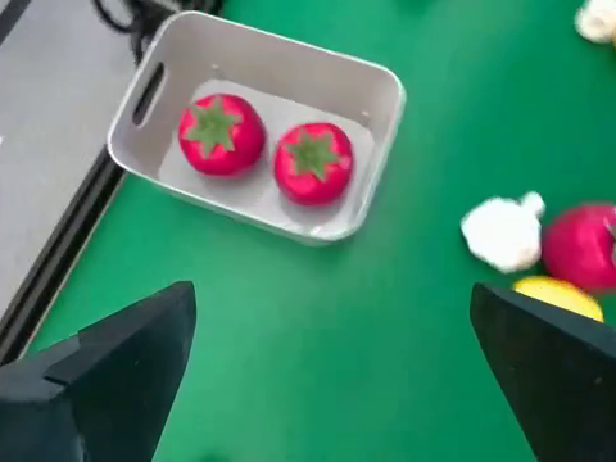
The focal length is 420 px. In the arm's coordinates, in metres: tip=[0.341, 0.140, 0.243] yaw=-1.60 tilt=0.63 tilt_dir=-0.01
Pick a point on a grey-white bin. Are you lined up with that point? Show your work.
Grey-white bin: pixel (370, 104)
Where the gripper would land, going straight down: (316, 340)
Error right in the image ≈ 0.046 m
Error up in the image ≈ 0.195 m
Image right, in the arm's axes = (cos(yaw), sin(yaw)) = (cos(-1.60), sin(-1.60)) = (-0.029, -1.000)
Image up, in the arm's axes = (-sin(yaw), cos(yaw)) = (1.000, -0.029)
Move = error right × image right + error up × image up = 0.046 × (-0.029, -1.000) + 0.195 × (1.000, -0.029) = (0.194, -0.052) m
Target = tip + move = (0.341, 0.140) + (0.194, -0.052) = (0.535, 0.088) m
Length of the move = √(0.194² + (-0.052)²) = 0.201 m
Lined up (within 0.02 m)? 0.201 ≥ 0.02, so no
